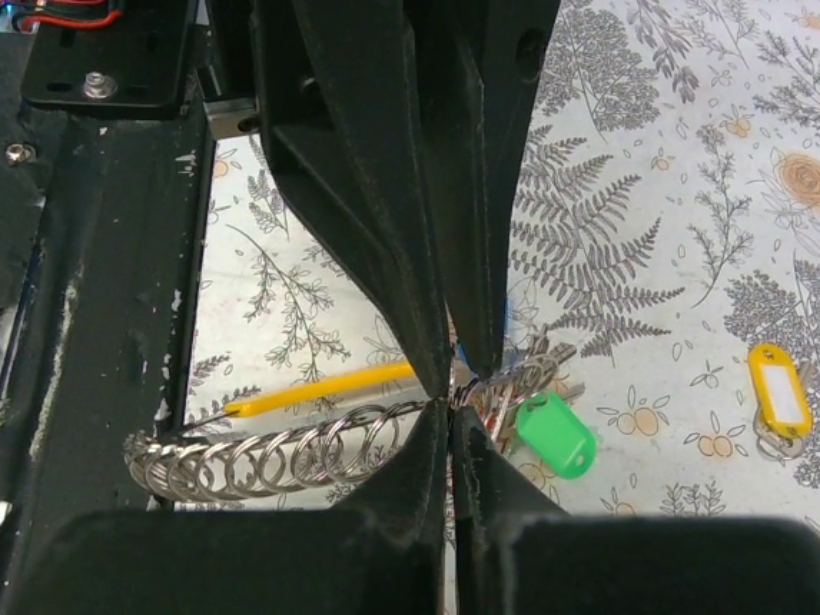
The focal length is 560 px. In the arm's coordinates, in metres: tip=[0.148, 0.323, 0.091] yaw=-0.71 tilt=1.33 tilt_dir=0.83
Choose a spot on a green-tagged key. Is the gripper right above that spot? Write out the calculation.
Green-tagged key: pixel (550, 428)
Spot straight below the gripper: (425, 487)
Error right in the picture ≈ 0.046 m
Error up in the picture ≈ 0.020 m
Picture right, in the arm's axes = (cos(yaw), sin(yaw)) = (cos(-0.71), sin(-0.71)) = (0.758, -0.652)
Picture up, in the arm's axes = (-sin(yaw), cos(yaw)) = (0.652, 0.758)
Move = error right × picture right + error up × picture up = 0.046 × (0.758, -0.652) + 0.020 × (0.652, 0.758) = (0.048, -0.015) m
Target = tip + move = (0.148, 0.323) + (0.048, -0.015) = (0.196, 0.308) m
Distance to move = √(0.048² + (-0.015)²) = 0.050 m
Lined up (within 0.02 m)? 0.050 ≥ 0.02, so no
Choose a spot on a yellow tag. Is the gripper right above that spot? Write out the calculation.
Yellow tag: pixel (779, 389)
Spot straight below the gripper: (425, 487)
Error right in the picture ≈ 0.164 m
Error up in the picture ≈ 0.050 m
Picture right, in the arm's axes = (cos(yaw), sin(yaw)) = (cos(-0.71), sin(-0.71)) = (0.758, -0.652)
Picture up, in the arm's axes = (-sin(yaw), cos(yaw)) = (0.652, 0.758)
Move = error right × picture right + error up × picture up = 0.164 × (0.758, -0.652) + 0.050 × (0.652, 0.758) = (0.157, -0.069) m
Target = tip + move = (0.148, 0.323) + (0.157, -0.069) = (0.305, 0.254) m
Distance to move = √(0.157² + (-0.069)²) = 0.171 m
Lined up (within 0.02 m)? 0.171 ≥ 0.02, so no
